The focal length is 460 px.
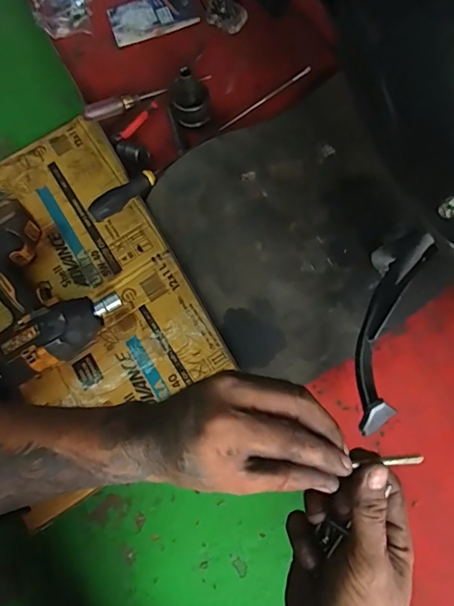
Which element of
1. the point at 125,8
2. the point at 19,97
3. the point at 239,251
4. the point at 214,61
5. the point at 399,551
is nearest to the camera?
the point at 399,551

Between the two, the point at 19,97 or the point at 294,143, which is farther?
the point at 19,97

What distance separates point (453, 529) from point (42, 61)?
1218mm

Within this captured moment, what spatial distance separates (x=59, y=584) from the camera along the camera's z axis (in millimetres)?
593

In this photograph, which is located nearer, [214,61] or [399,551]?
[399,551]

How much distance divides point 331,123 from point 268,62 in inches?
5.22

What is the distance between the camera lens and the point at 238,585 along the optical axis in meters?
0.568

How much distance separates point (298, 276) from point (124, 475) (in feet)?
1.016

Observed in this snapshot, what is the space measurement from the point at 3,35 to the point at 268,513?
128.7 cm

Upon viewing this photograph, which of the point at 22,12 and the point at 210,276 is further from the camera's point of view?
the point at 22,12

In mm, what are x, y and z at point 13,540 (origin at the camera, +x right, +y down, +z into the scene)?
(-288, 321, 618)

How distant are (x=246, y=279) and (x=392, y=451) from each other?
0.242 metres

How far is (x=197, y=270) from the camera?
566 millimetres

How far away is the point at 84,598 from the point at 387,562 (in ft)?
1.519

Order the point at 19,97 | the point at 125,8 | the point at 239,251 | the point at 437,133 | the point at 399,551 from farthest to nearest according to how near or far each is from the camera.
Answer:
the point at 19,97 → the point at 125,8 → the point at 239,251 → the point at 399,551 → the point at 437,133

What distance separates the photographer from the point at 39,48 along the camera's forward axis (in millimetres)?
1100

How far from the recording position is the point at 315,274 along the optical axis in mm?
543

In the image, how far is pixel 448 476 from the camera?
46.0 centimetres

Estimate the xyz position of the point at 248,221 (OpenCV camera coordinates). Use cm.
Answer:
(2.7, -9.9, 55.7)

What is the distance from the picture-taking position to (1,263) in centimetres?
69.7

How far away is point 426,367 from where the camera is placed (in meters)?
0.504

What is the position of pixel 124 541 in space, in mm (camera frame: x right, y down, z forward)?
(-135, 313, 599)

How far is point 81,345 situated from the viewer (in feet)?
2.197
